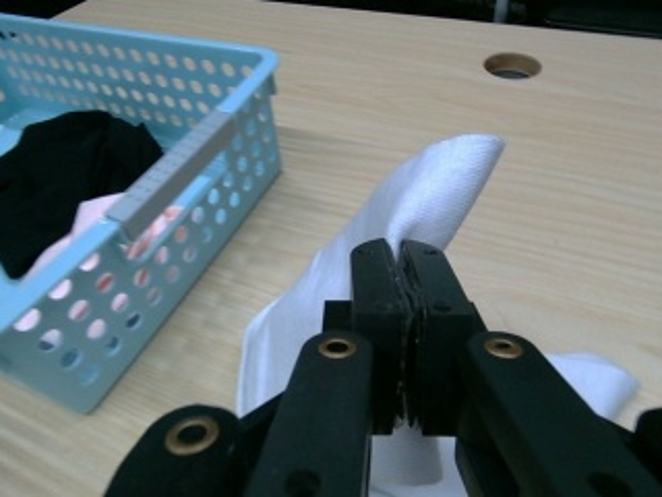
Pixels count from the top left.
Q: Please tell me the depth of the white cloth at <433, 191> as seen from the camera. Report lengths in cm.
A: 12.2cm, roughly.
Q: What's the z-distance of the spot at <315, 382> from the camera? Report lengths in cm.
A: The spot at <315, 382> sits about 6.3cm away.
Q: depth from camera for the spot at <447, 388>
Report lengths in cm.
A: The spot at <447, 388> sits about 7.6cm away.
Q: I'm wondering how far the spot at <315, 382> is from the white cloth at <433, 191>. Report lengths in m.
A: About 0.075m, straight-line.
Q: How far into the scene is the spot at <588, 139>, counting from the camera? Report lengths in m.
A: Approximately 0.314m.
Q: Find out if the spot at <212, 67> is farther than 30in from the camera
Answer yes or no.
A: No
